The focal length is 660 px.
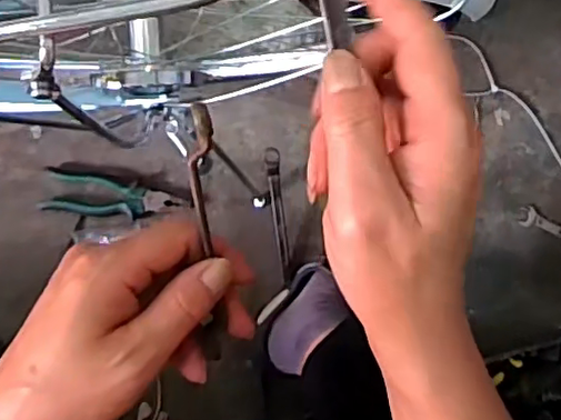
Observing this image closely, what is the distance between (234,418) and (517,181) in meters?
0.512

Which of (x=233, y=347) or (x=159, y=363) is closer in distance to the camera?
(x=159, y=363)

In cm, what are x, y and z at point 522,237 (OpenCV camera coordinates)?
(34.4, 3.8, 92.8)

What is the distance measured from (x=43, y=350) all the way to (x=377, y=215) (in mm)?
169

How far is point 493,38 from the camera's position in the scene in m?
0.940

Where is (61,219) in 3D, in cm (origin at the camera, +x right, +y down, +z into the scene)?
(-29.1, 1.2, 88.7)

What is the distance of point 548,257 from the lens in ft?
3.060

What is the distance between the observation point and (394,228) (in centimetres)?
24.0

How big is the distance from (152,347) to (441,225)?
0.147 meters

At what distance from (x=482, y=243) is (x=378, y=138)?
0.733 meters

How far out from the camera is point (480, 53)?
93.2 centimetres

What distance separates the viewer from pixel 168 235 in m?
0.326

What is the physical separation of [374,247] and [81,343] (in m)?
0.145

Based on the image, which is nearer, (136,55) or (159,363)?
(159,363)

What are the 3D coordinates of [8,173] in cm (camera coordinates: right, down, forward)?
(-36.2, -4.9, 88.3)

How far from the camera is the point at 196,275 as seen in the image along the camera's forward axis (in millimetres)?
324

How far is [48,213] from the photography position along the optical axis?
88.5 cm

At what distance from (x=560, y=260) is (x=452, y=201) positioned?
77.2 cm

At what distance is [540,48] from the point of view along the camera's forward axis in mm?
929

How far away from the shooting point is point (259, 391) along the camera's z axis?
912 mm

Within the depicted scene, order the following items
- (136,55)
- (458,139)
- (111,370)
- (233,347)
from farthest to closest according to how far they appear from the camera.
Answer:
1. (233,347)
2. (136,55)
3. (111,370)
4. (458,139)

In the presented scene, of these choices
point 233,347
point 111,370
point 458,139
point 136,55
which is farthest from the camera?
point 233,347

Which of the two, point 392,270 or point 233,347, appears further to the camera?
point 233,347
